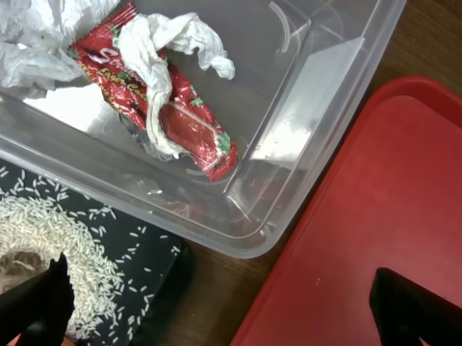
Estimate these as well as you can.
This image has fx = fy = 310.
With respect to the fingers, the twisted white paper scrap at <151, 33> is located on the left.
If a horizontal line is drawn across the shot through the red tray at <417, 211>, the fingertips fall below it.
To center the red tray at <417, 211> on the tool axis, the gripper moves 17.9 centimetres to the right and 8.4 centimetres down.
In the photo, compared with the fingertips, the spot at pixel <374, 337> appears lower.
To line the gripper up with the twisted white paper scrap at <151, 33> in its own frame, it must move 6.5 centimetres up.
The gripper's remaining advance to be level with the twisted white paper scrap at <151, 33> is 15.5 centimetres.
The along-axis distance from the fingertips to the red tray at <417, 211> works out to 16.9 centimetres.
